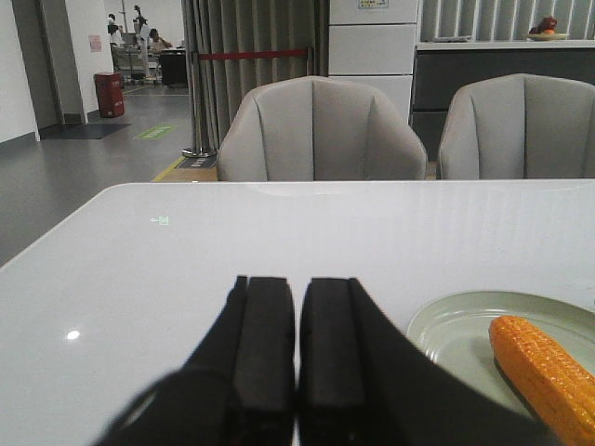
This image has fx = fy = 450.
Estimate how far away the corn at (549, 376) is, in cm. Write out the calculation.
Physical span: about 4.4 cm
Edge pixels: (525, 399), (571, 357)
Apparent span = sqrt((571 - 525)^2 + (399 - 357)^2) = 62 px
Distance from the camera = focal length * physical span / apparent span = 450 * 4.4 / 62 = 31.9 cm
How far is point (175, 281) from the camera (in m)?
0.53
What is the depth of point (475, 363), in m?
0.38
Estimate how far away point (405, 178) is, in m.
1.06
